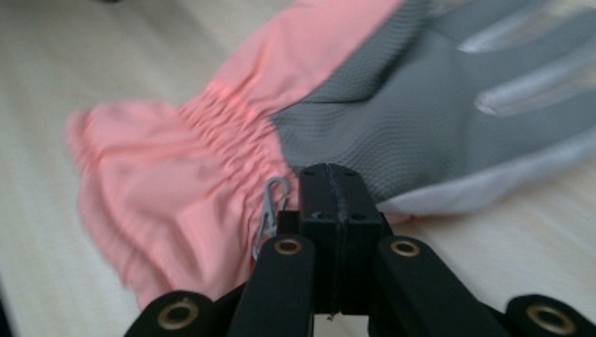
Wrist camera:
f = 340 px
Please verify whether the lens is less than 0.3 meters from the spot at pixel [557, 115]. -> yes
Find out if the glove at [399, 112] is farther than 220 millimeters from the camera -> no
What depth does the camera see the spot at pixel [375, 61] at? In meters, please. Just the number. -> 0.167
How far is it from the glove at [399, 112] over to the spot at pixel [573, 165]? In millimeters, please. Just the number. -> 67
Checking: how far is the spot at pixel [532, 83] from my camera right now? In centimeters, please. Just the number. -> 16.6
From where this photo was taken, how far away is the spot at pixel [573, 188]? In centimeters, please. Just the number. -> 13.0
